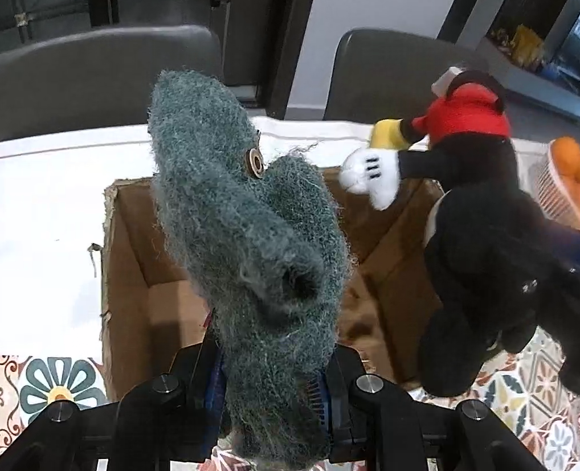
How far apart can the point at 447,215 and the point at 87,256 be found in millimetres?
331

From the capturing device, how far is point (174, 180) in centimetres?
7.4

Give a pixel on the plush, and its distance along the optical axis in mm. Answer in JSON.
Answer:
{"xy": [469, 242], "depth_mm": 108}

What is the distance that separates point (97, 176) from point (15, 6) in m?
1.184

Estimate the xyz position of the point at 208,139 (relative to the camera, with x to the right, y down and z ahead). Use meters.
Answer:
(-0.020, -0.024, 0.083)

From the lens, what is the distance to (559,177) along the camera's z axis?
1.489 ft

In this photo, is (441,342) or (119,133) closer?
(441,342)

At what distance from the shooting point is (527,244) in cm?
9.2

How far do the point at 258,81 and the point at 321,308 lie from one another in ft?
5.702

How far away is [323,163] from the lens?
44.8 centimetres

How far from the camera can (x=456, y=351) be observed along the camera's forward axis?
0.366ft

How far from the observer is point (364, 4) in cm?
108.8

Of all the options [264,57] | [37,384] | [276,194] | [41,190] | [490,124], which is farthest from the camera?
[264,57]

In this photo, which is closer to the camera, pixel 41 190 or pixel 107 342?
pixel 107 342

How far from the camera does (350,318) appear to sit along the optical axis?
336 millimetres

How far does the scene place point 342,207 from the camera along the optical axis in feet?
0.886

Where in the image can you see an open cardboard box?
[134,265]

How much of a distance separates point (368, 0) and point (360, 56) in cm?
86.1

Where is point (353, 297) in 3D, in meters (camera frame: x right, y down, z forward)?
(0.065, 0.062, 0.348)
